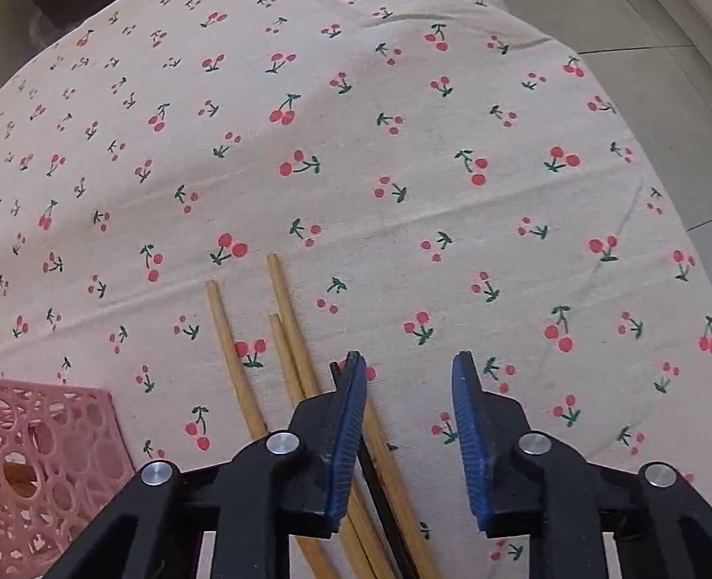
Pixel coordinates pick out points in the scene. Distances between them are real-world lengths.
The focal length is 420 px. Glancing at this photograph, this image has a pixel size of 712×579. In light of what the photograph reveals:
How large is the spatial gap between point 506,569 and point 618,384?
0.09 m

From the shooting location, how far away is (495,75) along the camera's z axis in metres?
0.18

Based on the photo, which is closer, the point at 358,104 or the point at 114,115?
the point at 358,104

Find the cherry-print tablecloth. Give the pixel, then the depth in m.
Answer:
(344, 126), 0.174 m

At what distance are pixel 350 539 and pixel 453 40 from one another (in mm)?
232

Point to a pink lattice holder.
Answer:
(26, 463)

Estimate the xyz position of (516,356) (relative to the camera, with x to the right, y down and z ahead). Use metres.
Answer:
(0.060, 0.026, 0.148)

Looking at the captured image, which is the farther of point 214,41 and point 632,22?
point 632,22

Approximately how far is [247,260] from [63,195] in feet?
0.43

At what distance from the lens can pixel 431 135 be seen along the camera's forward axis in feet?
0.56

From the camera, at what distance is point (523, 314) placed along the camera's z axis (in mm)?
151

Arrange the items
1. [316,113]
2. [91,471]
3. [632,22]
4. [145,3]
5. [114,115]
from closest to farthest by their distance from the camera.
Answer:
1. [91,471]
2. [316,113]
3. [114,115]
4. [145,3]
5. [632,22]

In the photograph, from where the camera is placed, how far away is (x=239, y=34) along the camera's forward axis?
0.20 meters

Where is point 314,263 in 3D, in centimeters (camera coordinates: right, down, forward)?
(-1.7, -1.0, 16.7)

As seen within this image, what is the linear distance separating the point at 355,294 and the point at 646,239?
5.04 inches

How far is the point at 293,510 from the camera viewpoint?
0.07 meters

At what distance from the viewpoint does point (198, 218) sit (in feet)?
0.58

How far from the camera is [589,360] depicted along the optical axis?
0.467 ft

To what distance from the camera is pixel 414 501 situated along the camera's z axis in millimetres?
141
